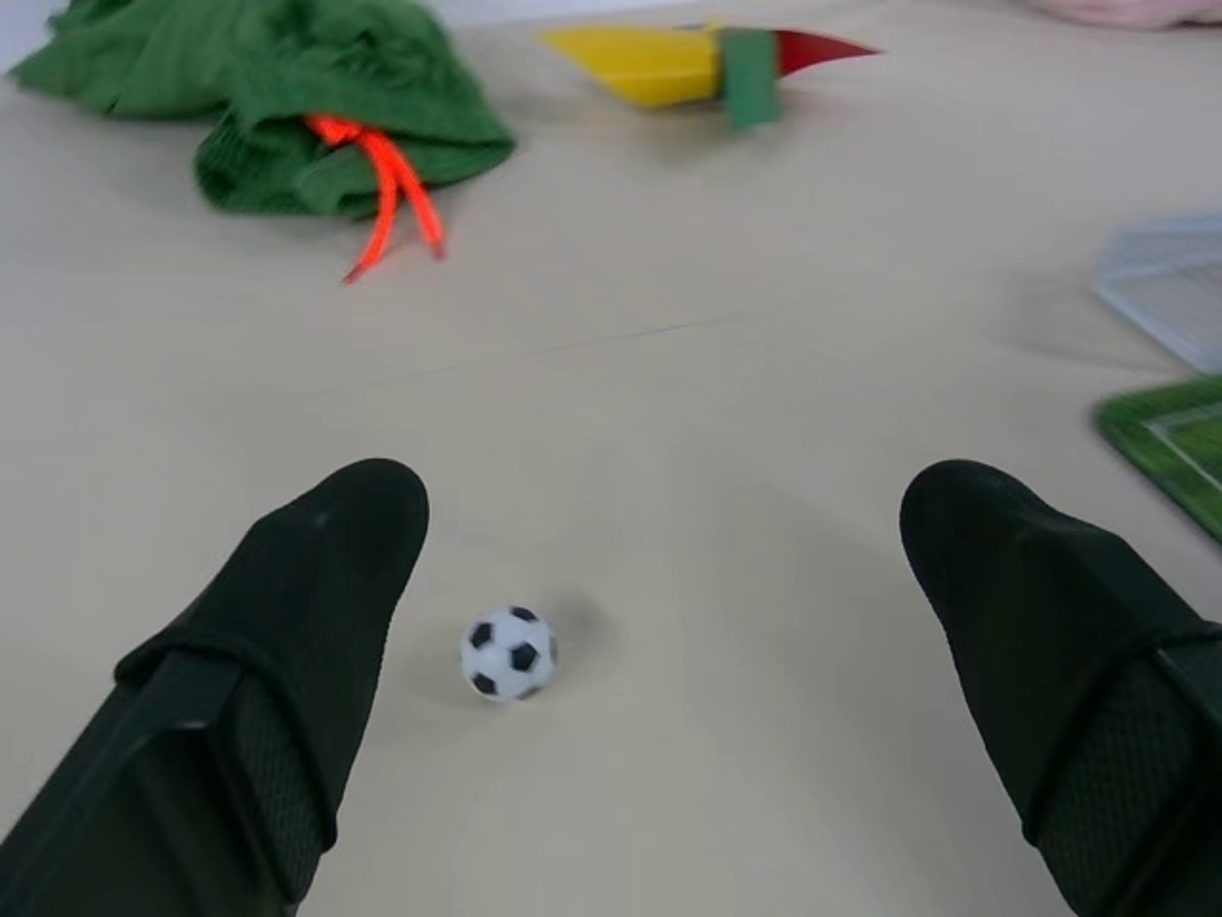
the soccer ball seen at x=506, y=656 physical width: 1 inch
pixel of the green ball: Not visible
